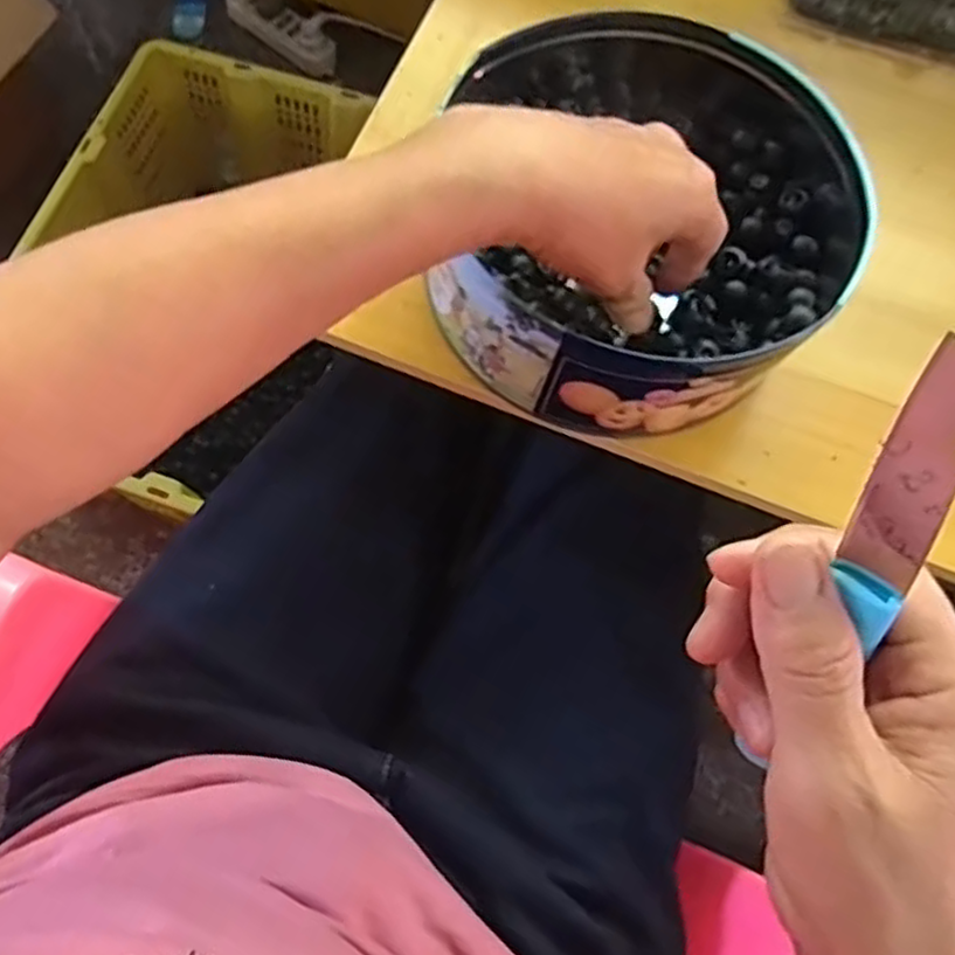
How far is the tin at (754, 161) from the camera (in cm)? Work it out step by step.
Edges: (429, 275), (861, 275)
True size ≈ 20.6 cm
Apparent size = 861 - 429 = 432 px
Focal length ≈ 800 px
Distance from the camera = focal length * true size / apparent size = 800 * 20.6 / 432 = 38.1 cm
